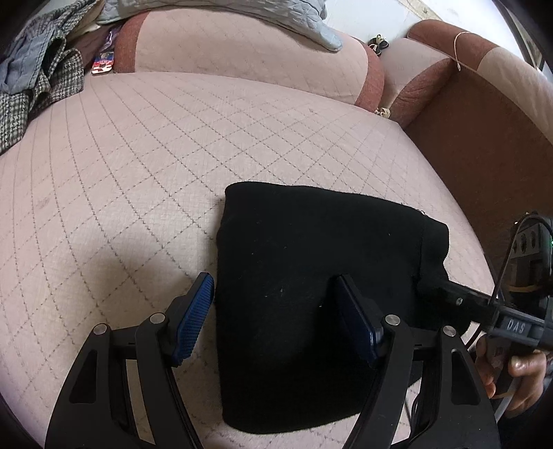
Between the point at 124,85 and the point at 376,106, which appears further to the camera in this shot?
the point at 376,106

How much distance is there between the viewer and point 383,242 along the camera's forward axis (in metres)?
0.14

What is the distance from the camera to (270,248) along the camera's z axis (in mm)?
126

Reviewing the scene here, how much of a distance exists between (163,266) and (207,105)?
0.25 metres

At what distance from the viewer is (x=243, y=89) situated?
0.34 m

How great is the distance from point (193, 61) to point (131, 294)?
526 mm

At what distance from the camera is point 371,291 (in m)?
0.12

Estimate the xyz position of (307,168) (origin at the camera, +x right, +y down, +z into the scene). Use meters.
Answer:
(0.040, -0.070, 0.245)

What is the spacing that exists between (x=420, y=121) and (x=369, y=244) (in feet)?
2.31

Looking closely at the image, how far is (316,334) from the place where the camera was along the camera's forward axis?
10.2cm

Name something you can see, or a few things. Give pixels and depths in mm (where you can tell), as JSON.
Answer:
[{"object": "pink quilted sofa seat", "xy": [155, 155], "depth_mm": 191}, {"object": "black pants", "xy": [311, 276], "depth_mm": 120}, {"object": "grey quilted cover", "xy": [283, 11]}, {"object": "brown armrest", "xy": [484, 114]}]

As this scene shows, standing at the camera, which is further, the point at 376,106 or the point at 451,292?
the point at 376,106

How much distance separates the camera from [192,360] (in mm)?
103

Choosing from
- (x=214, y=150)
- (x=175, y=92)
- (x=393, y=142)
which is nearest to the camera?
(x=214, y=150)

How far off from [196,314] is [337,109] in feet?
1.58

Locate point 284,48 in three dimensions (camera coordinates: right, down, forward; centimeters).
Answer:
(2.7, -43.8, 38.5)

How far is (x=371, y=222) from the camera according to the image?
0.488ft

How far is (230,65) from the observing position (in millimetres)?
403
